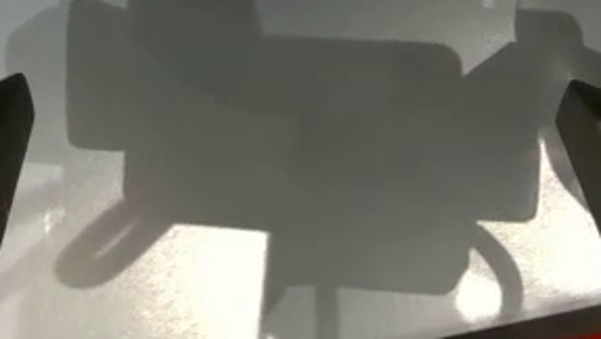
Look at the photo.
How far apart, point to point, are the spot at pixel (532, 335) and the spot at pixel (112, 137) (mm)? 106 mm
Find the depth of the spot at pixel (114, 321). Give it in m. 0.168 m
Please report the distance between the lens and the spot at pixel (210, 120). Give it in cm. 15.7 cm
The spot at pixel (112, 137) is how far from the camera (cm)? 15.8 cm
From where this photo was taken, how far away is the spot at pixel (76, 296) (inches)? 6.6 in
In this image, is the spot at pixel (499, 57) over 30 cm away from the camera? no
